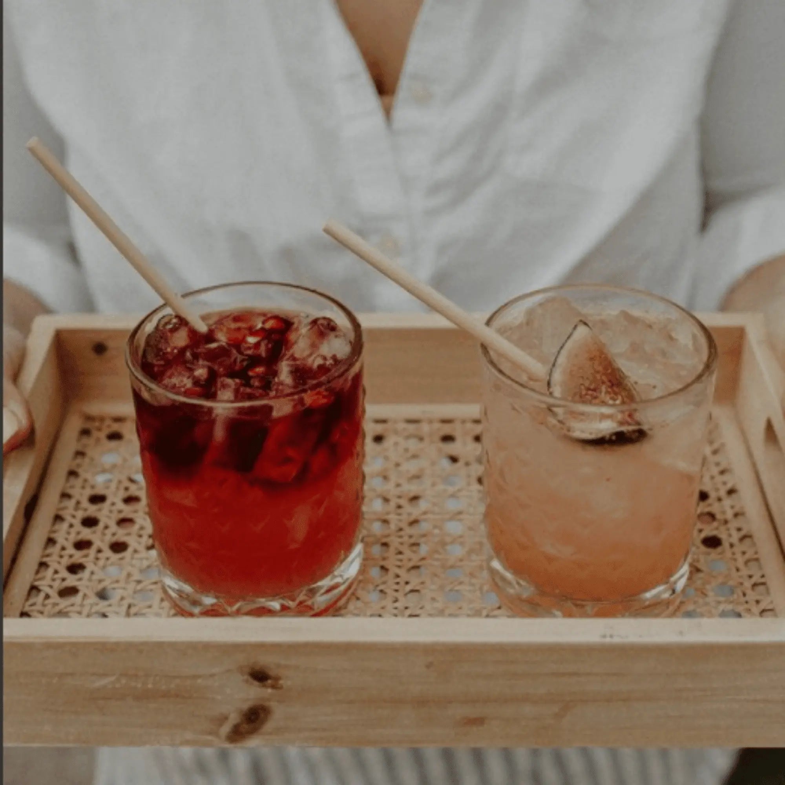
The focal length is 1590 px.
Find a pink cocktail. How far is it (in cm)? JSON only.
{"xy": [596, 456], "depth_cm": 54.6}
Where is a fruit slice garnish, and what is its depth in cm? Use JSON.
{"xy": [593, 388], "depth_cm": 55.4}
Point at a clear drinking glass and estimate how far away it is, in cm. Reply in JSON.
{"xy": [256, 468], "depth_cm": 55.1}
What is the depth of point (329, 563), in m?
0.59
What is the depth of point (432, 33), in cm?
78.7
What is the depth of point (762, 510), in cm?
63.7
